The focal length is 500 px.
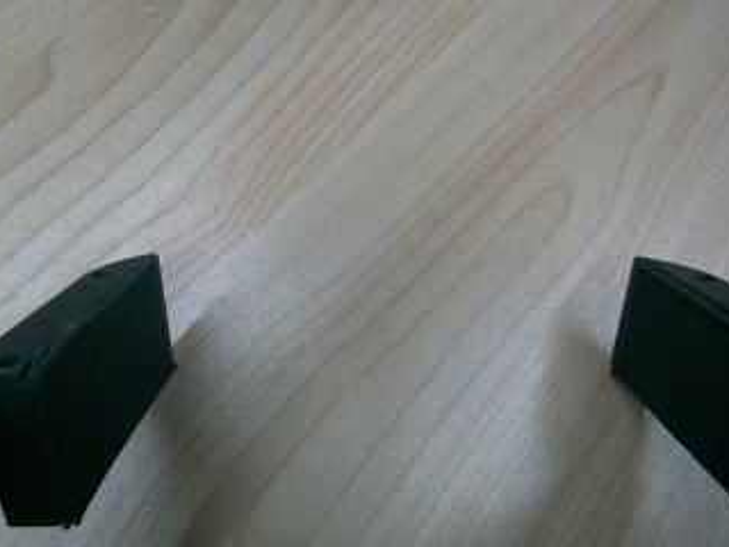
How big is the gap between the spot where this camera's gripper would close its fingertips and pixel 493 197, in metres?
0.034

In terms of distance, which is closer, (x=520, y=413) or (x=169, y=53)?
(x=520, y=413)

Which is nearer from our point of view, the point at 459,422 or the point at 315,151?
the point at 459,422

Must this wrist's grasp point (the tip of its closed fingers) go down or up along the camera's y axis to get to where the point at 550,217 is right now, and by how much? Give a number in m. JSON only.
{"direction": "up", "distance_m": 0.020}

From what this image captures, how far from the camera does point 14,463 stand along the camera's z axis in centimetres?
5.8

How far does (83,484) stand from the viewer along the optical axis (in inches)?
2.54

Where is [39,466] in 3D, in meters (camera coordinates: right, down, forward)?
(-0.039, 0.023, 0.058)

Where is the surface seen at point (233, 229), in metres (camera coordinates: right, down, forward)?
(-0.029, -0.010, 0.110)

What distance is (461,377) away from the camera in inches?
3.84

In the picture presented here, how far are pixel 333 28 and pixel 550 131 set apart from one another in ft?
0.214

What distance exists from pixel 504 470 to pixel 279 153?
8.5 cm

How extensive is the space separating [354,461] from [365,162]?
6.7 centimetres

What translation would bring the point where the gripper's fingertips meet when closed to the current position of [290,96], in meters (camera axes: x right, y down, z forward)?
(-0.026, -0.053, 0.013)

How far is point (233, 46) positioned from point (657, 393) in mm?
128

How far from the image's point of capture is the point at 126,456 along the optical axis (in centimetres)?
9.0

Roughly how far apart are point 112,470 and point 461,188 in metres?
0.093

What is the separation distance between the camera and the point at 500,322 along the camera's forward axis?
10.3 centimetres

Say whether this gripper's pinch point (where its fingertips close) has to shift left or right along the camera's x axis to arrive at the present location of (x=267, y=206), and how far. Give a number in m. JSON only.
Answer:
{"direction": "left", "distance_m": 0.029}

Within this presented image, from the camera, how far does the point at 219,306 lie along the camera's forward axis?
0.103 meters

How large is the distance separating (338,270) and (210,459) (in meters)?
0.045

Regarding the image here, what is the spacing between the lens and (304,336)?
0.100m

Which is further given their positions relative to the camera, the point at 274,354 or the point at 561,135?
the point at 561,135

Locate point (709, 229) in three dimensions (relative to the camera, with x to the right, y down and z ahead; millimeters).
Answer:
(78, -10, 113)

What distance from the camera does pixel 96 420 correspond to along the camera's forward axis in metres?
0.067

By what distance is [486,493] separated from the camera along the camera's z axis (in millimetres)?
89
